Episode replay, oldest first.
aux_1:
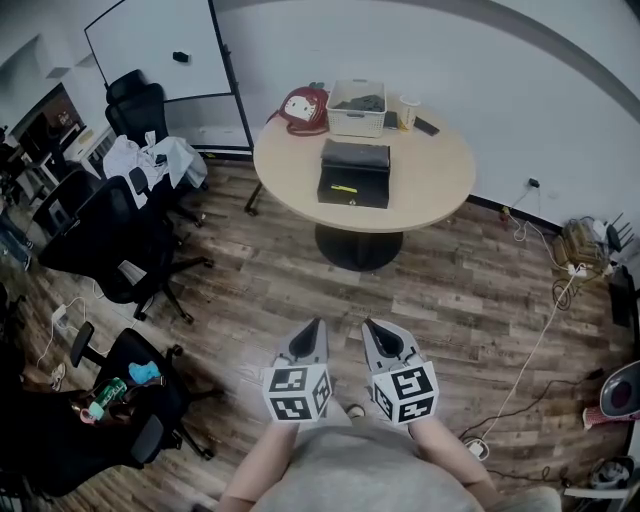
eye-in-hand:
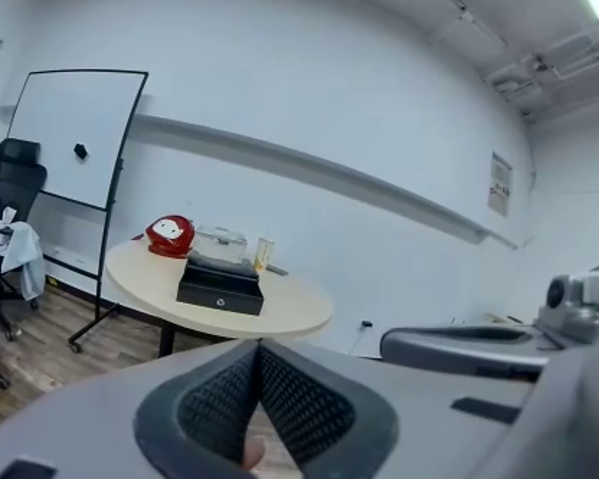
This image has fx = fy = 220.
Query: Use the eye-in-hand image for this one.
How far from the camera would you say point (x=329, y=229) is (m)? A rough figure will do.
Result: 1.5
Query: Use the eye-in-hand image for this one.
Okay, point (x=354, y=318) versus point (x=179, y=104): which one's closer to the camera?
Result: point (x=179, y=104)
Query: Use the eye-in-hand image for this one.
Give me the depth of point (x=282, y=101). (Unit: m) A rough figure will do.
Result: 1.2
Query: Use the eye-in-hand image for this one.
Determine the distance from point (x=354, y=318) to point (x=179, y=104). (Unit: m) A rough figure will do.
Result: 2.0
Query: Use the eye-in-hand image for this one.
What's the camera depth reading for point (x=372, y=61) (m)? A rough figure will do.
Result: 1.4
